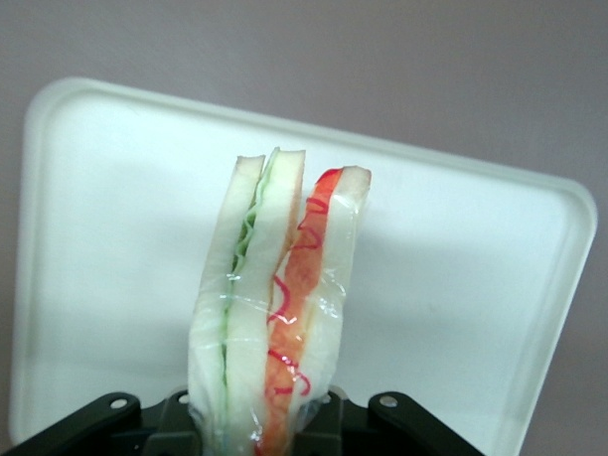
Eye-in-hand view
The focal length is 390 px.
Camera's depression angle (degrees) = 80
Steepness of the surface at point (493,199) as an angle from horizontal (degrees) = 1
